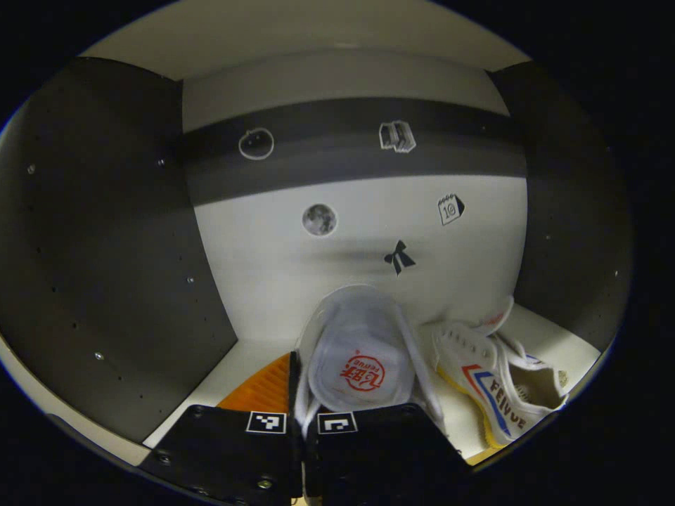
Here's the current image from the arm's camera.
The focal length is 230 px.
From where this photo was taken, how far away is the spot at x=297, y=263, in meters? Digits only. 0.266
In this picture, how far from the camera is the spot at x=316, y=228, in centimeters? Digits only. 25.4
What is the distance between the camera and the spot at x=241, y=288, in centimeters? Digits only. 27.1
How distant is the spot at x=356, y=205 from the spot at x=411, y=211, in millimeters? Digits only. 68
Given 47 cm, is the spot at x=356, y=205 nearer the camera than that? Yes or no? yes
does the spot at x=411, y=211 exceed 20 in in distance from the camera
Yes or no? no
